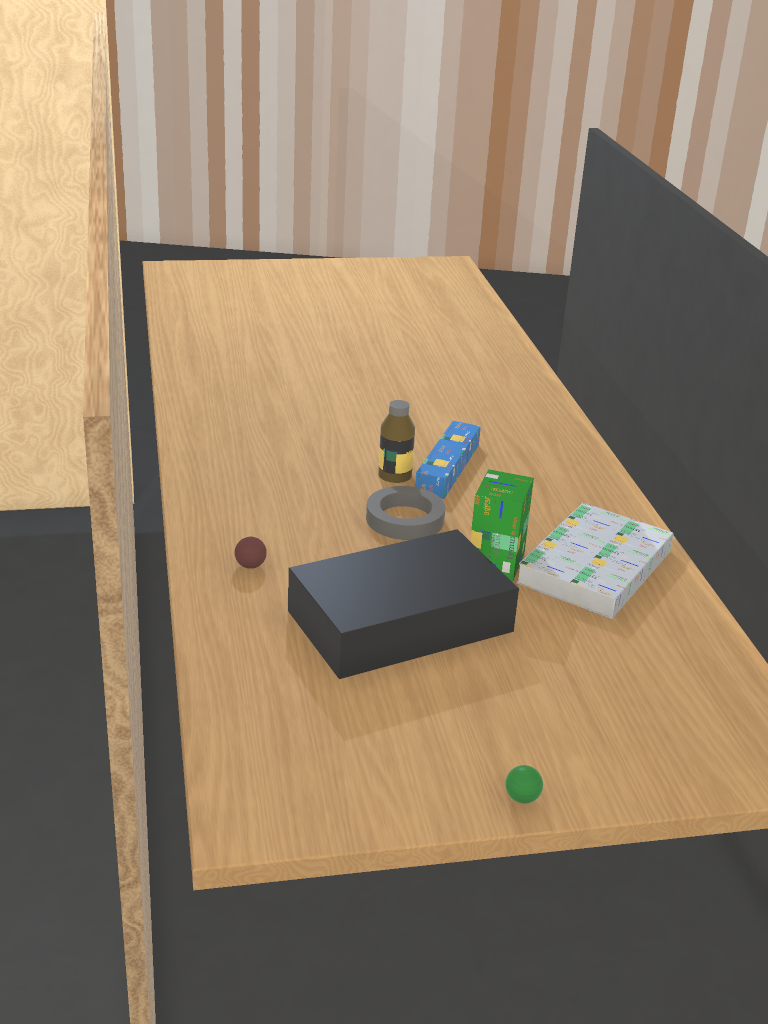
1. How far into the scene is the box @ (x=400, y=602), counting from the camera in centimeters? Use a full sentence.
As far as I can tell, the box @ (x=400, y=602) is 153 centimeters from the camera.
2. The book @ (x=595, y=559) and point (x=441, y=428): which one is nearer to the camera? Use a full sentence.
Comparing the book @ (x=595, y=559) with point (x=441, y=428), the nearer to the camera is the book @ (x=595, y=559).
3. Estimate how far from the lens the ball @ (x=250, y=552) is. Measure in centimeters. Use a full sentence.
In camera coordinates, the ball @ (x=250, y=552) has a depth of 167 centimeters.
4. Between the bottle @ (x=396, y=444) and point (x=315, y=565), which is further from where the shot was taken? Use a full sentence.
Given point (x=315, y=565) and the bottle @ (x=396, y=444), the farther one from the lens is the bottle @ (x=396, y=444).
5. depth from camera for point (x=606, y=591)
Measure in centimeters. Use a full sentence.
From where the picture was taken, point (x=606, y=591) is about 164 centimeters away.
